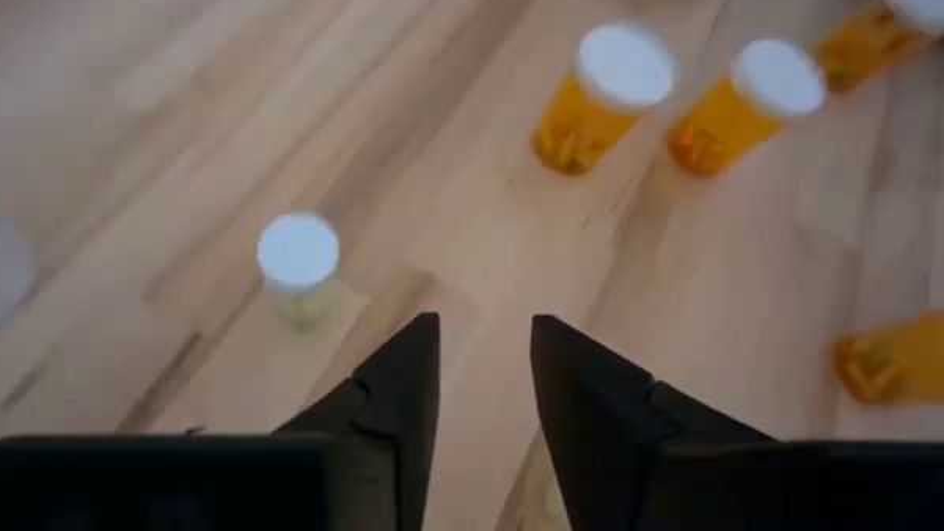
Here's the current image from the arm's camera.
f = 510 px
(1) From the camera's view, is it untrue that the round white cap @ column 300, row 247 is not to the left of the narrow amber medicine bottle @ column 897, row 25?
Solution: yes
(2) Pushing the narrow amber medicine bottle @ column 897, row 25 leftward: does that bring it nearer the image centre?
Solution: yes
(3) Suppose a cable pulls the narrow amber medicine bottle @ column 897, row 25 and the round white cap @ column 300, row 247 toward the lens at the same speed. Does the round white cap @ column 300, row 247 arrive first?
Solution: yes
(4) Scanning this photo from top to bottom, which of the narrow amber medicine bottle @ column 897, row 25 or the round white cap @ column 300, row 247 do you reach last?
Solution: the round white cap
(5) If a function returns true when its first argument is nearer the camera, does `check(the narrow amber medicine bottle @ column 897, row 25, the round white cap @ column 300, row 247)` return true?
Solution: no
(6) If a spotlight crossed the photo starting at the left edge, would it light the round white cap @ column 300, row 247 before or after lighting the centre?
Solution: before
